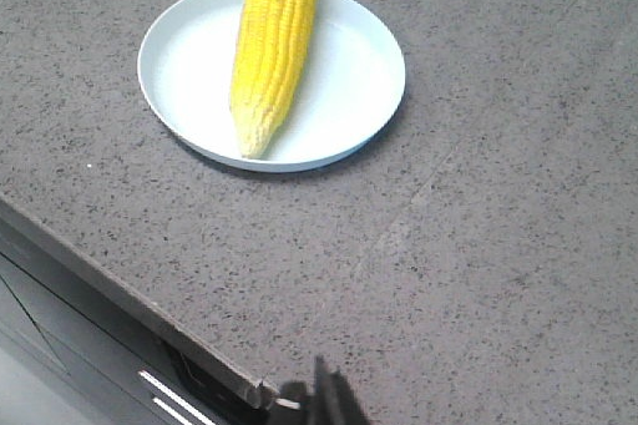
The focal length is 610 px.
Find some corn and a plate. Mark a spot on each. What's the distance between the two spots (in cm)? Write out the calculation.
Corn: pixel (278, 11), depth ≈ 40.4 cm
Plate: pixel (350, 91), depth ≈ 44.2 cm
Difference across the image ≈ 6.5 cm
Depth difference = 44.2 − 40.4 = 3.8 cm
Total distance = √(difference across the image² + depth difference²) = √(6.5² + 3.8²) = 7.5 cm
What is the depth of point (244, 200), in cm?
38.9
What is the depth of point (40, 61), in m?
0.440
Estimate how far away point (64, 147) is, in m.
0.401
